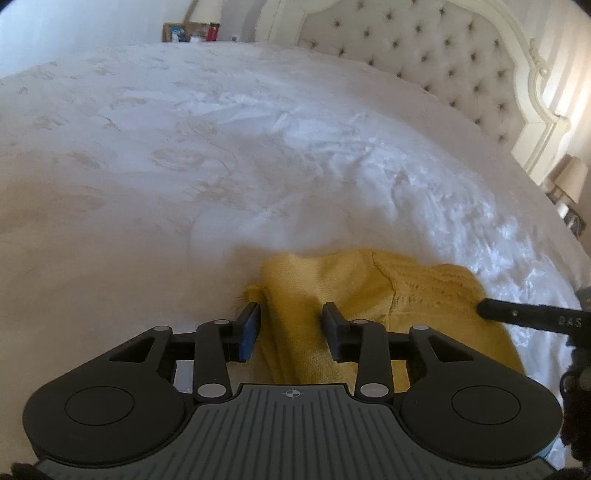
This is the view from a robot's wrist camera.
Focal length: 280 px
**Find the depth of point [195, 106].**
30.1 centimeters

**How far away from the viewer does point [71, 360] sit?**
8.5 centimeters

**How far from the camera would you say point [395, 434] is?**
4.5 centimeters

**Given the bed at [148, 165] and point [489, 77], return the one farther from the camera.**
point [489, 77]

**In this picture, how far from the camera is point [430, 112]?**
83.5 centimeters

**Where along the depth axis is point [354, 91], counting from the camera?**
76.6 centimeters

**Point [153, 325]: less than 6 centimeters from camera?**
no

